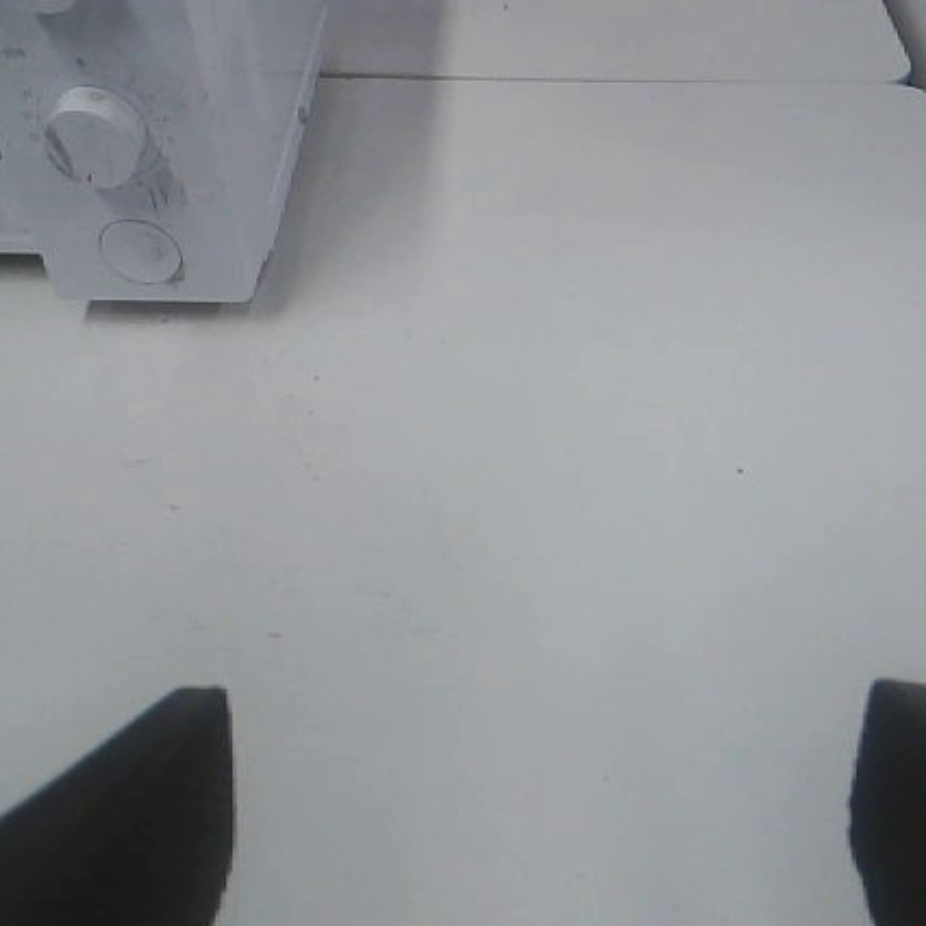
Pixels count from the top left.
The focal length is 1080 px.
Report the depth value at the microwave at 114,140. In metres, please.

0.439 metres.

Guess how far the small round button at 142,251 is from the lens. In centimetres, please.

The depth is 49.9 centimetres.

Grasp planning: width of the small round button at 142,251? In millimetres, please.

That'd be about 35 millimetres.

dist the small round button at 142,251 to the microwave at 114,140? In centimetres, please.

About 6.9 centimetres apart.

